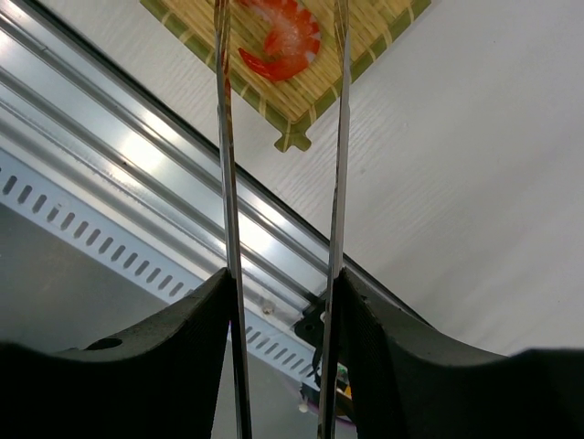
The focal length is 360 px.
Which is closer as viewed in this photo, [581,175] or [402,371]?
[402,371]

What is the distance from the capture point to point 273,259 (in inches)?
11.84

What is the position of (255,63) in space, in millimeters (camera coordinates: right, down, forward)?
(-23, -96, 222)

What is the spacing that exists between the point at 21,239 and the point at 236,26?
23.1cm

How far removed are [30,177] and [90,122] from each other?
64mm

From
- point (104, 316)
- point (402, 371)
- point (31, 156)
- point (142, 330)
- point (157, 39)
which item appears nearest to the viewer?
point (402, 371)

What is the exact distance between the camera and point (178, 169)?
0.861 ft

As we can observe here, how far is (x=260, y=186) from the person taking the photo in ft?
0.90

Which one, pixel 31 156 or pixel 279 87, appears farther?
pixel 31 156

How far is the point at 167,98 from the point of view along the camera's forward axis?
24.1 cm

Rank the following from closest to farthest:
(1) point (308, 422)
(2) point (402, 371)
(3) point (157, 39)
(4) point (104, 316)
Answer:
(2) point (402, 371), (3) point (157, 39), (4) point (104, 316), (1) point (308, 422)

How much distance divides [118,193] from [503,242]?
31.7 centimetres

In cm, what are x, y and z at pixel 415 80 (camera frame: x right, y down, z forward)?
(8.4, -9.5, 24.4)

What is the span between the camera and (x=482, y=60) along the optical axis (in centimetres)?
24.1

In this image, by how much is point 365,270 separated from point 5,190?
0.29 meters

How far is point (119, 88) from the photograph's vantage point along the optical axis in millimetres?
237

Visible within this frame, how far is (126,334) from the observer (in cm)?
8.0

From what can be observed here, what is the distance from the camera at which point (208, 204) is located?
276mm

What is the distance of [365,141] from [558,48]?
0.464 ft

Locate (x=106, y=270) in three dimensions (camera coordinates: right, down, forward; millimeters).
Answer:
(-154, 42, 295)

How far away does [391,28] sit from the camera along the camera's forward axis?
0.727 ft

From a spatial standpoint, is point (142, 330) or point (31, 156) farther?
point (31, 156)

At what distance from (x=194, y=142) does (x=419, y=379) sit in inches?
9.20
